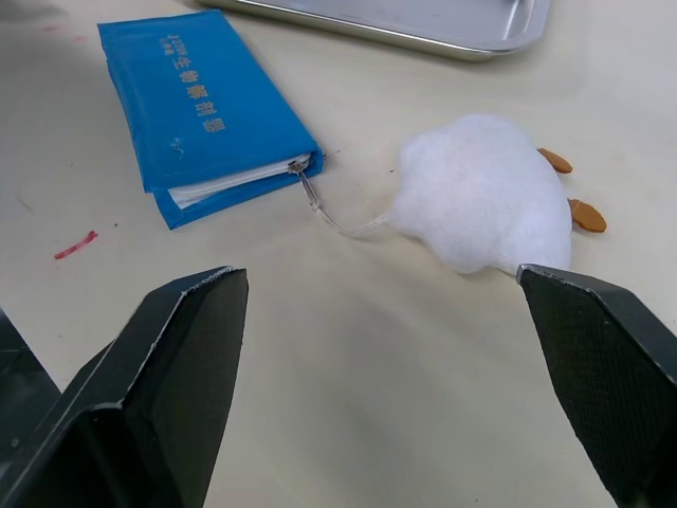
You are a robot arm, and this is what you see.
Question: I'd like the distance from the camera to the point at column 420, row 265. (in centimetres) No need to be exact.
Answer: Looks like 18 cm.

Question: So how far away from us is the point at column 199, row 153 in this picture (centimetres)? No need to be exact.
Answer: 20 cm from the camera.

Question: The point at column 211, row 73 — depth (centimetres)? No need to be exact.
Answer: 25 cm, roughly.

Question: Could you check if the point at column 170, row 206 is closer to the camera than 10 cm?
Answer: nope

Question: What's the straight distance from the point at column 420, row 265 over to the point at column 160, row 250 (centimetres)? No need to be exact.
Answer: My estimate is 12 cm.

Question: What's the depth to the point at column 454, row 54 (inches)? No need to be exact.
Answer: 11 in.

